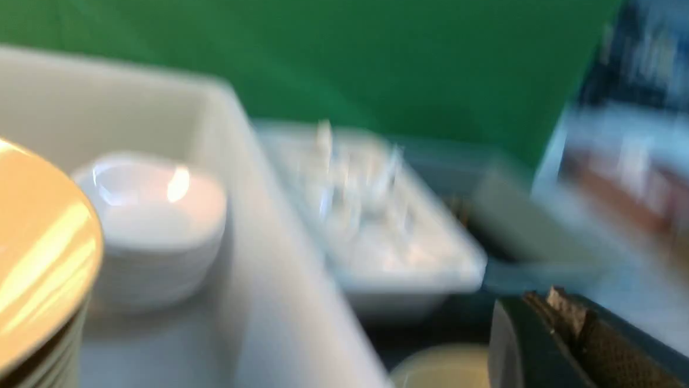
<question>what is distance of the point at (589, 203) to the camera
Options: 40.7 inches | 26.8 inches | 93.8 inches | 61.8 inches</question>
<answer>40.7 inches</answer>
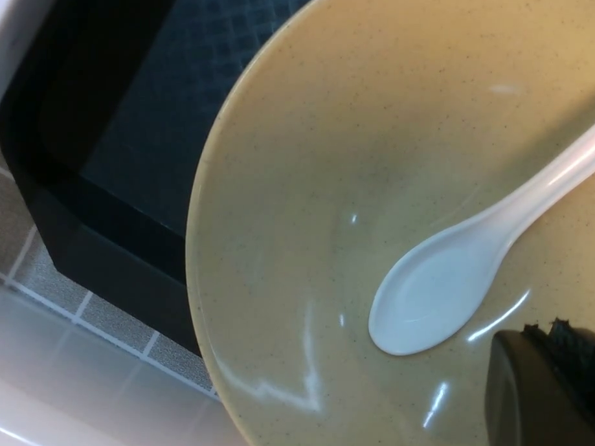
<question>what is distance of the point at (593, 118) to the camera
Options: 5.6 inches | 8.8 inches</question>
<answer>8.8 inches</answer>
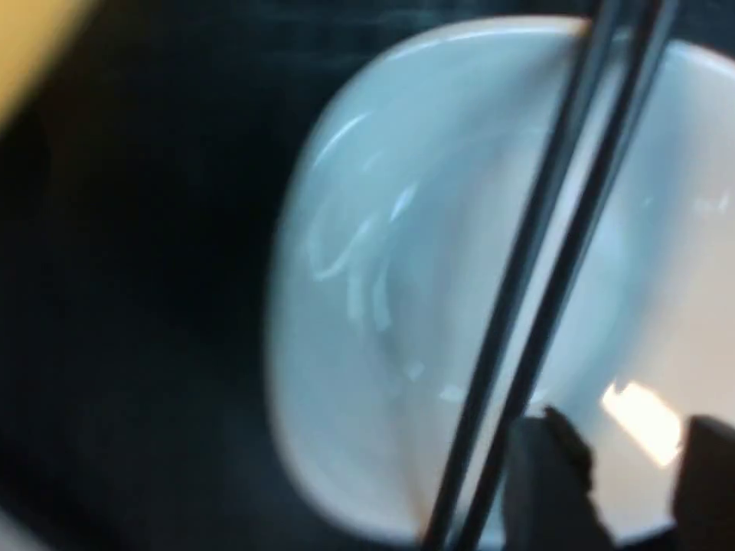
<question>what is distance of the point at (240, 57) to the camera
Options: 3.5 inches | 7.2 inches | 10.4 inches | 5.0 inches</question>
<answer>7.2 inches</answer>
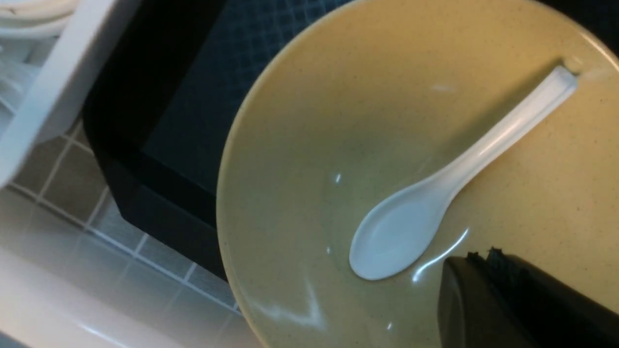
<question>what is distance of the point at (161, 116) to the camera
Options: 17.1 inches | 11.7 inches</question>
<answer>11.7 inches</answer>
